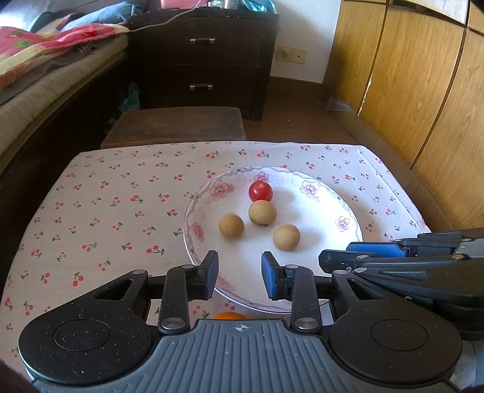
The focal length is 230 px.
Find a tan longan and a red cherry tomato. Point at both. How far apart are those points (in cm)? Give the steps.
Tan longan: at (263, 213), depth: about 23.6 cm
Red cherry tomato: at (259, 190), depth: about 25.6 cm
Difference across the image: about 2.6 cm
Depth difference = 25.6 - 23.6 = 2.0 cm
Total distance = sqrt(difference across the image^2 + depth difference^2) = sqrt(2.6^2 + 2.0^2) = 3.3 cm
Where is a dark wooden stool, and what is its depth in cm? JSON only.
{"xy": [157, 126], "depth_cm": 40.0}
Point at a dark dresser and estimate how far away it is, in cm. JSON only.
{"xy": [212, 56], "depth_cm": 71.7}
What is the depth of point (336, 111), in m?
1.100
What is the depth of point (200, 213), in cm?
23.0
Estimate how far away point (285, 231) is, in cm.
21.6
